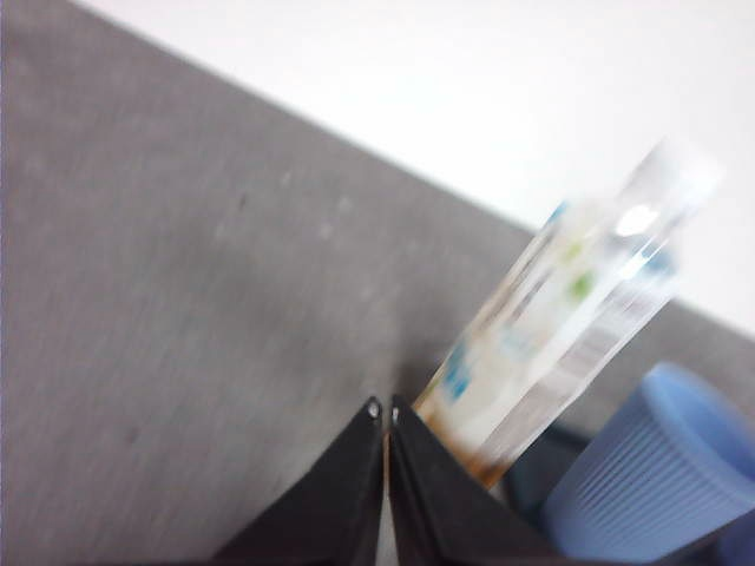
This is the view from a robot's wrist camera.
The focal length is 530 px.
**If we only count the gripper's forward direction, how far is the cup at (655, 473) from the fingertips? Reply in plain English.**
About 12.5 cm.

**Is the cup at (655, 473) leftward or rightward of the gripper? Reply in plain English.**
Right, no doubt.

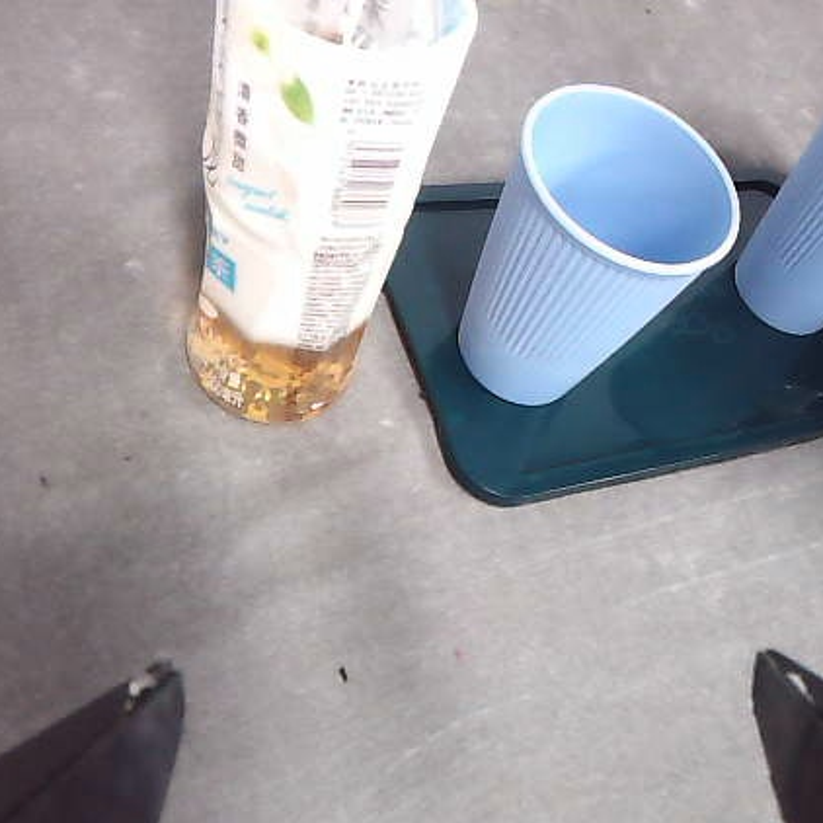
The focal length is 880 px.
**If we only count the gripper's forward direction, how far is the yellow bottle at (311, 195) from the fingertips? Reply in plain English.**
About 15.3 cm.

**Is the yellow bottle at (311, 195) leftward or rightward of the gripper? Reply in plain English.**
Left, no doubt.

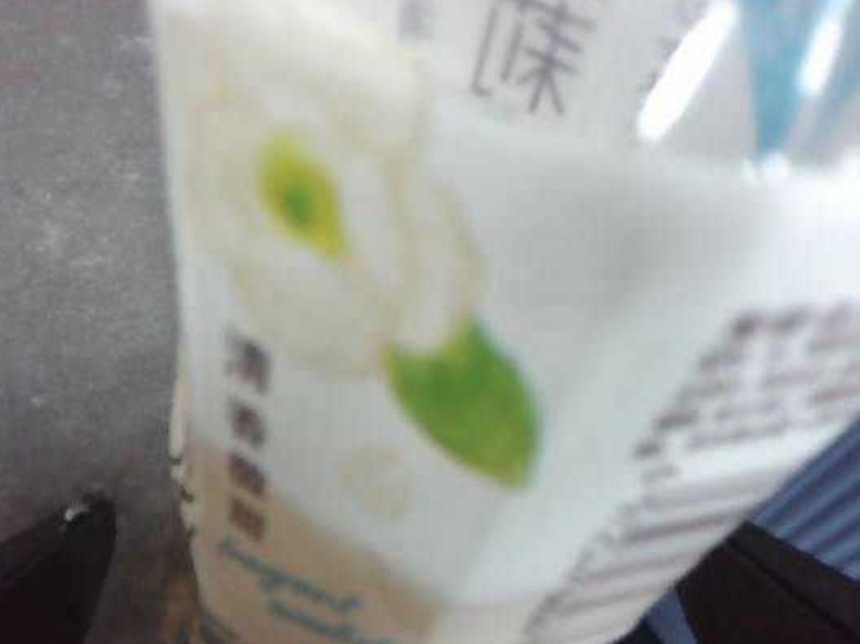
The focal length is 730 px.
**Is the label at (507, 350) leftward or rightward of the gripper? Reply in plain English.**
Right, no doubt.

